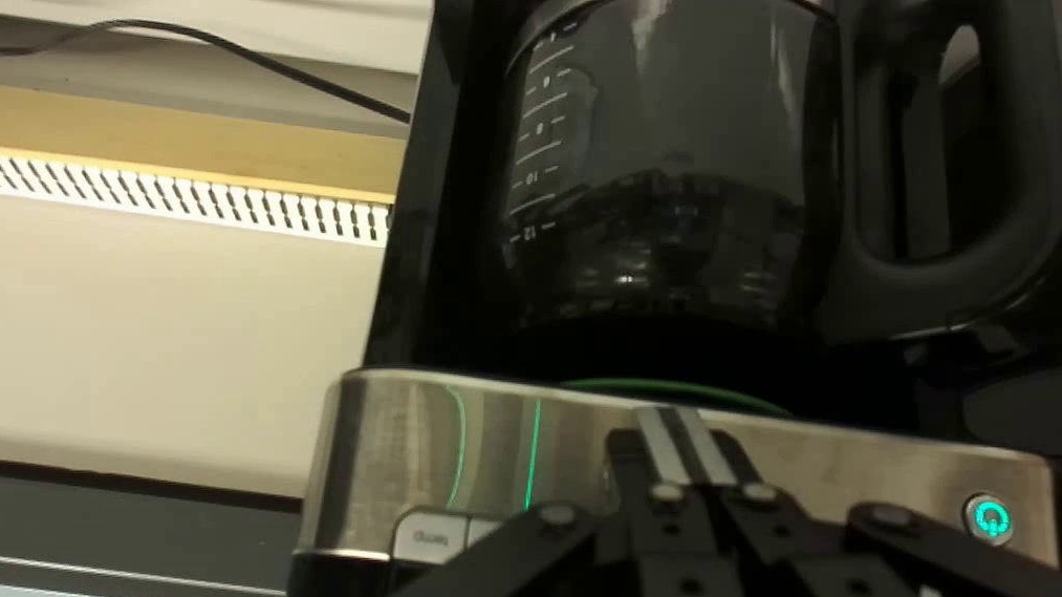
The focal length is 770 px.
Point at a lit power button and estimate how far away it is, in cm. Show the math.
Location: (989, 519)
Edges: (965, 507), (1013, 529)
Size in the image = √((1013 − 965)² + (529 − 507)²) = 53 px
Physical size ≈ 1.2 cm
Depth = focal length × physical size ÷ size in the image = 770 × 1.2 ÷ 53 = 17.4 cm
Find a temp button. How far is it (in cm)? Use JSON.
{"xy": [429, 537], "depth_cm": 17.5}
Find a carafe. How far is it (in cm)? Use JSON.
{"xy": [669, 156], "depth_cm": 23.8}
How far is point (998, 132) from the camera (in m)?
0.212
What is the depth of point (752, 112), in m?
0.238
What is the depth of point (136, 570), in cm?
48.3
